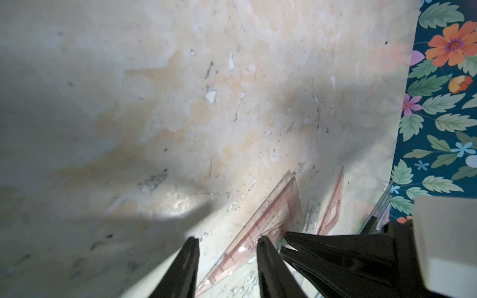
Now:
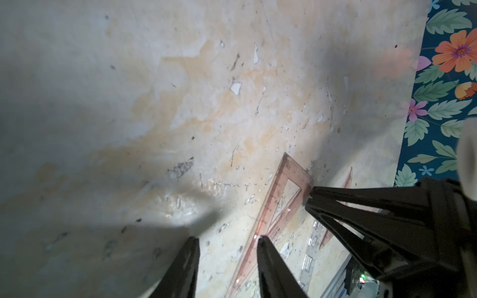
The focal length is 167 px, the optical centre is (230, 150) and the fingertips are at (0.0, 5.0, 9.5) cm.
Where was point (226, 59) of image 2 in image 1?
[198, 67]
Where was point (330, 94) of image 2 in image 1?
[316, 95]
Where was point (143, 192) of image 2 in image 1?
[113, 207]
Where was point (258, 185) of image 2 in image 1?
[240, 192]
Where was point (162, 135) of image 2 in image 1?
[130, 149]
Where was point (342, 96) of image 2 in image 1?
[329, 96]
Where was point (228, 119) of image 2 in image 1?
[204, 127]
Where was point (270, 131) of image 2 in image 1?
[251, 137]
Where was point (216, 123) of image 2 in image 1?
[190, 133]
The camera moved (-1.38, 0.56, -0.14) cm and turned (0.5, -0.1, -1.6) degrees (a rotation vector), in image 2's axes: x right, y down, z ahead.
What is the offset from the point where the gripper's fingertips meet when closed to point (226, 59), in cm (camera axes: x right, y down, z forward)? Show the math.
Same point in image 1: (198, 67)
Lens distortion: small
Corrected for the turn = (198, 67) rotated by (-0.5, 0.1, 1.6) degrees = (201, 68)
Parallax in x = 201 - 226 = -25 px
Pixels from centre = 201 - 230 = -29 px
Depth = (focal length * move right - pixels from centre * move ahead) / parallax = (167 * (-1.38) - (-29) * (-0.14)) / (-25) = (-230.46 - 4.06) / (-25) = -234.52 / (-25) = 9.4 cm
Right of the camera: about -0.2 cm
Down from the camera: about -4.8 cm
Offset = (right, down, depth) - fingertips = (-0.2, -4.8, 9.4) - (0.0, 5.0, 9.5) = (-0.2, -9.8, -0.1) cm
Between the fingers? no
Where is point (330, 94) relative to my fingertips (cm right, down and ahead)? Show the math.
Same point in image 1: (316, 95)
Lens distortion: small
Corrected for the turn = (316, 95) rotated by (-0.5, 0.1, 1.6) degrees = (318, 99)
Parallax in x = 318 - 330 = -12 px
Pixels from centre = 318 - 230 = 88 px
Depth = (focal length * move right - pixels from centre * move ahead) / parallax = (167 * (-1.38) - 88 * (-0.14)) / (-12) = (-230.46 - (-12.32)) / (-12) = -218.14 / (-12) = 18.2 cm
Right of the camera: about 11.0 cm
Down from the camera: about -5.8 cm
Offset = (right, down, depth) - fingertips = (11.0, -5.8, 18.2) - (0.0, 5.0, 9.5) = (11.0, -10.8, 8.7) cm
Between the fingers? no
